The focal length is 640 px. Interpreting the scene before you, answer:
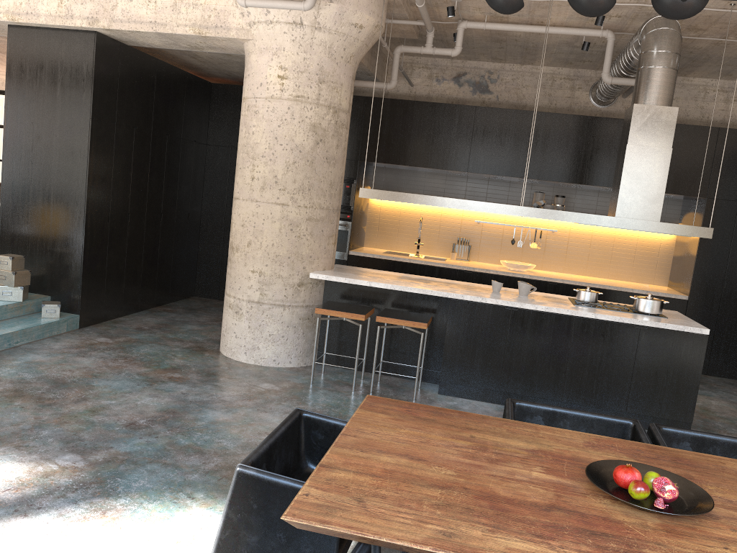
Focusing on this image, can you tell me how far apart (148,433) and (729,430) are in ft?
16.4

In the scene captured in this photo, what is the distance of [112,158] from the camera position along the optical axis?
22.5 ft

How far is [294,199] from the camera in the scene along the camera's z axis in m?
5.94

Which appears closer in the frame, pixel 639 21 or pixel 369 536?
pixel 369 536

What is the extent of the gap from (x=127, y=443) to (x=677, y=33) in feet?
17.9

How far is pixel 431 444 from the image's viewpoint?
260 cm

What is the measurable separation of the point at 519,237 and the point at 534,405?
611 cm

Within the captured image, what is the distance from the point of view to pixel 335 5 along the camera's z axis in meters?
5.57

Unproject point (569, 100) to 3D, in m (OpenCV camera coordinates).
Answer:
(2.81, -2.46, 8.93)

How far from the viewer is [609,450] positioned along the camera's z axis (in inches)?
109

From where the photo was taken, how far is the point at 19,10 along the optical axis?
6294 millimetres

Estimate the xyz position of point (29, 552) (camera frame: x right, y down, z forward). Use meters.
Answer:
(-1.50, 1.22, 2.82)

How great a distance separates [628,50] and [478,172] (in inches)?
96.0

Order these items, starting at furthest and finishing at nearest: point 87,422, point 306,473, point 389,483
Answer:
1. point 87,422
2. point 306,473
3. point 389,483

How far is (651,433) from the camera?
10.6ft

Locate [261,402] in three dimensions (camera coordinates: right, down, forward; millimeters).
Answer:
(-856, 1005, 5109)

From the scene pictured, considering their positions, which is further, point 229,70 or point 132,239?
point 229,70

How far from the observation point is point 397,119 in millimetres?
8404

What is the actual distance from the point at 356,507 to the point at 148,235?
6.46 meters

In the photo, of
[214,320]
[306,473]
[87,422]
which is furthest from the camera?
[214,320]

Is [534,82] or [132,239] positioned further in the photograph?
[534,82]

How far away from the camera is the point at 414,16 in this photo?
7.20 m

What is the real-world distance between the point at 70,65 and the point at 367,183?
13.9 ft
